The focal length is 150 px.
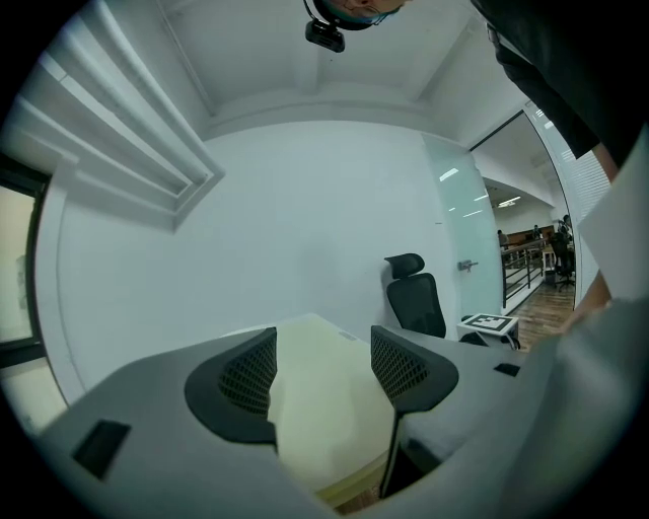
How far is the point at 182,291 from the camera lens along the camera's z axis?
1031mm

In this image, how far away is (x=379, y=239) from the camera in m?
1.15

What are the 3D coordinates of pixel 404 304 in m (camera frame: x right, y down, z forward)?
(0.505, 0.286, 0.878)

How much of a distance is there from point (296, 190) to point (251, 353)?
4.084 feet

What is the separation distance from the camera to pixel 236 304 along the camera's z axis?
3.460 feet

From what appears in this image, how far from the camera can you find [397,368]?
0.06m

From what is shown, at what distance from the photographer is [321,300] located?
1.09 m

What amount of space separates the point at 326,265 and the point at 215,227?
957 mm

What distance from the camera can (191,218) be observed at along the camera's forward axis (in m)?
1.09

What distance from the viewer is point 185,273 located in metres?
1.05

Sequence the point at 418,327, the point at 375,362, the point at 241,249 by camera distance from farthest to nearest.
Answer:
the point at 241,249 > the point at 418,327 > the point at 375,362

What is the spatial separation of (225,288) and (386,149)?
186.8cm

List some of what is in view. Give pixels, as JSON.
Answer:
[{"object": "board", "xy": [327, 404]}]

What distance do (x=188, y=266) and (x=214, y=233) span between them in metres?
0.38

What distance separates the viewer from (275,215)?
1.12 metres

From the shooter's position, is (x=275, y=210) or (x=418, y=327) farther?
(x=275, y=210)

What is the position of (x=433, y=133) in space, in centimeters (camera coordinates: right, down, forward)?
(131.4, -151.3, 128.3)
